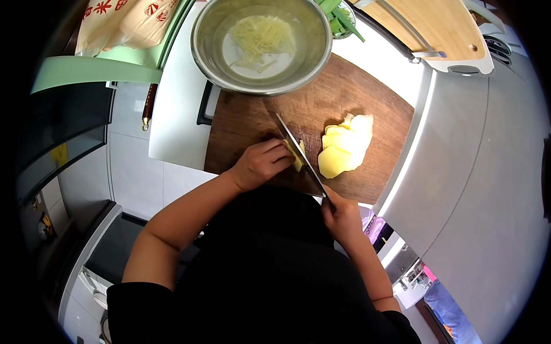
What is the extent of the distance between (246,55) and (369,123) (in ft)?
0.83

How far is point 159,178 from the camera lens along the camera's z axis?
106.3cm

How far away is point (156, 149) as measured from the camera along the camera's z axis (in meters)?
0.29

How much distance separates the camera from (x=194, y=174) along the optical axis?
1201 millimetres

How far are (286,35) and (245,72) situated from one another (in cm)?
9.8

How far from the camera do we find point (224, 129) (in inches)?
11.33

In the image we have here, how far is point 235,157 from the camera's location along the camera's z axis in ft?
1.05

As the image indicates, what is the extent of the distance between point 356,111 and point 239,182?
26.8cm

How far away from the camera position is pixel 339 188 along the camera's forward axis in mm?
401

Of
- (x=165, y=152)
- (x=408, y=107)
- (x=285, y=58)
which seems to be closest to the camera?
(x=285, y=58)

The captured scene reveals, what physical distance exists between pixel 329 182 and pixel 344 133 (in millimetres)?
127

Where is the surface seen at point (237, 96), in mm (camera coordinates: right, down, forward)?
(-84, -139, 269)

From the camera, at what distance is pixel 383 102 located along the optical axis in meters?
0.33

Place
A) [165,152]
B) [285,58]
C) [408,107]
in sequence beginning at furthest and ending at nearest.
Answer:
[408,107] → [165,152] → [285,58]

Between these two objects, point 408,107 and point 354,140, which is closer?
point 354,140

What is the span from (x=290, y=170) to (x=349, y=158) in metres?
0.12

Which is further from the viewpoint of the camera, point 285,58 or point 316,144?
point 316,144

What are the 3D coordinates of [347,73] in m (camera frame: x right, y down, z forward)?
(0.120, -0.206, 0.289)

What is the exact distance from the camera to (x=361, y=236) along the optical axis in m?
0.28

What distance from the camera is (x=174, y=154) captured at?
301mm

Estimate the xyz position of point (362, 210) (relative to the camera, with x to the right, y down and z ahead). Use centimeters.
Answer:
(33.8, 14.5, 72.7)

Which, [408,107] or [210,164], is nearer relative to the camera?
[210,164]

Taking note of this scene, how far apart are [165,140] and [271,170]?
0.23 meters
